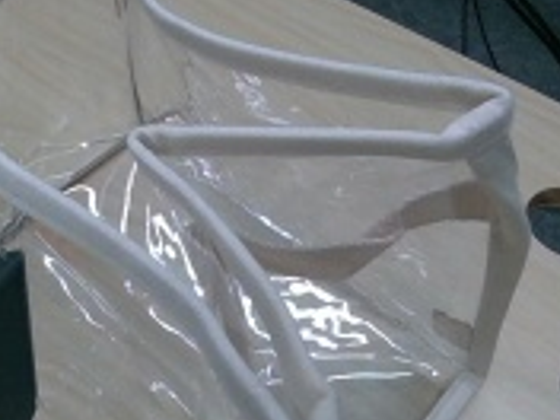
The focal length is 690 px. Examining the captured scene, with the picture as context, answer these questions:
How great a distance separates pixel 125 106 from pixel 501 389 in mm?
276

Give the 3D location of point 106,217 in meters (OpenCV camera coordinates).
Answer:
(-0.098, 0.005, 0.385)

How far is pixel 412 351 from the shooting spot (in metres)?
0.34

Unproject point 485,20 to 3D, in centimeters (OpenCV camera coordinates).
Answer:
(42.3, -39.3, 148.6)

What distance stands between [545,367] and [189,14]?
329mm

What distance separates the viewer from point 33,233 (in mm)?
377

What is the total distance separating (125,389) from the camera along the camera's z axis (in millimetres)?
326

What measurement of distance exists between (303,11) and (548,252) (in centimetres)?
24.1

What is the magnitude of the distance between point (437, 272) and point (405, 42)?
186 millimetres

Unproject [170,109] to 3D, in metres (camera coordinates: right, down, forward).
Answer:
(-0.070, -0.063, 0.437)

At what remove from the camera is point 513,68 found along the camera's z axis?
1.40 meters

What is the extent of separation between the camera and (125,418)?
31.7cm

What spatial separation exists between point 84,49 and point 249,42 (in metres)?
0.11

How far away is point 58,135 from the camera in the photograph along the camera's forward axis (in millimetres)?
423

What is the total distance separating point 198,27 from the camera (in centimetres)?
48.8

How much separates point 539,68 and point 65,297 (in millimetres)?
1261

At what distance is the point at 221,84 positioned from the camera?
1.472 ft

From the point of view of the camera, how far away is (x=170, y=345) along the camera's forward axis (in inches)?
13.40
